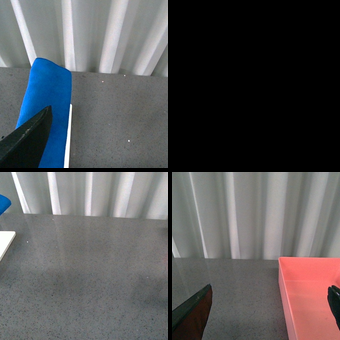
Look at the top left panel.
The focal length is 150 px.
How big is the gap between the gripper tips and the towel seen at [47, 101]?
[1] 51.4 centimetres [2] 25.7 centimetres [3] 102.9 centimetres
2
